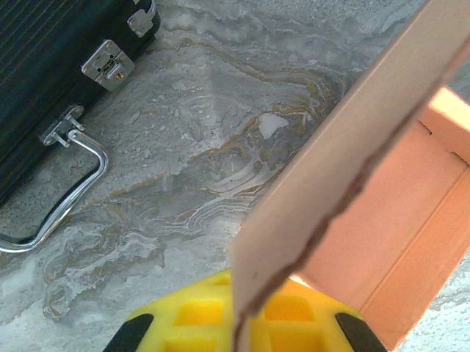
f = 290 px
[request] Please state where the bent metal handle is relative to the camera as three numbers (x, y, z) in centimeters, using axes x right, y up, z backward.
[reply] [-16.4, -5.0, -20.5]
[request] vector from the fingertips to the metal latch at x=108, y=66, camera axes (x right, y up, z backward), in centimeters?
[reply] [-8.6, 10.7, -9.3]
